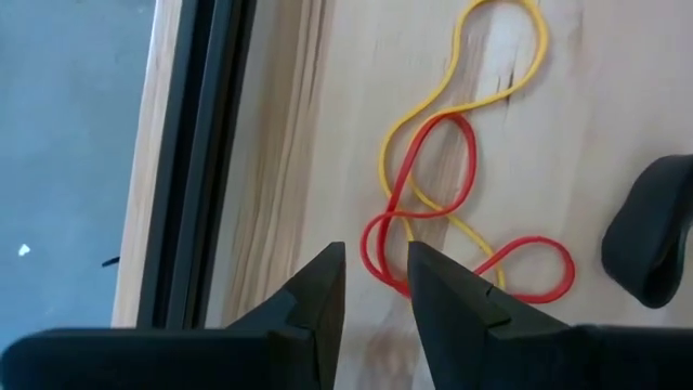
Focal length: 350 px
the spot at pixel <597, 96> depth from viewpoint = 13.1 centimeters
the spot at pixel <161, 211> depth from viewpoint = 13.4 centimeters
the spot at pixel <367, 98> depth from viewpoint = 14.1 centimeters
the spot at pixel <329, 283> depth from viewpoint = 7.6 centimeters
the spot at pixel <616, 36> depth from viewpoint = 12.9 centimeters
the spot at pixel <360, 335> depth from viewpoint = 14.8 centimeters
